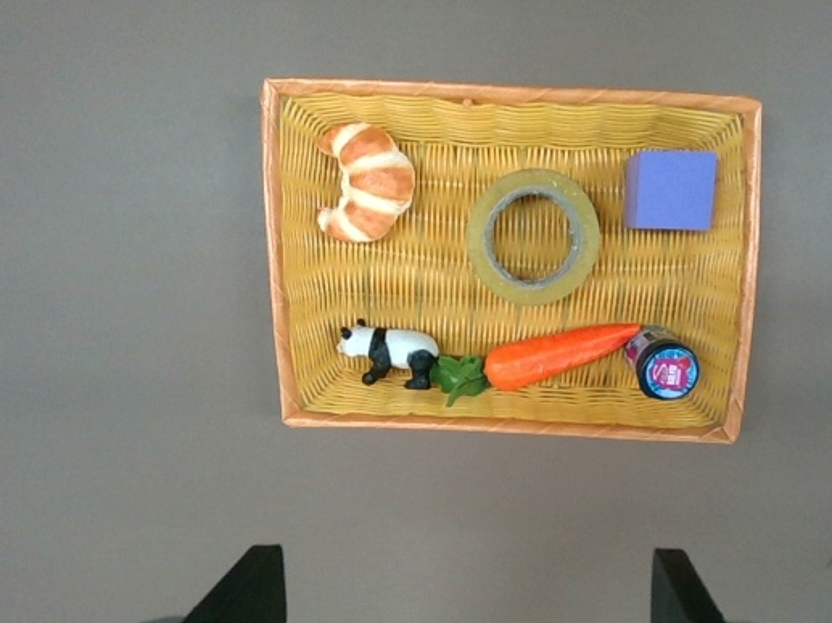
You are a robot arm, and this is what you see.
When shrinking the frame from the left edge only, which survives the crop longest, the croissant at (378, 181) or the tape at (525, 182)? The tape.
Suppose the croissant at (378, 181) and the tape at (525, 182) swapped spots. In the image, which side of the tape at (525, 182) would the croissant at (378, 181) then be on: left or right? Right.
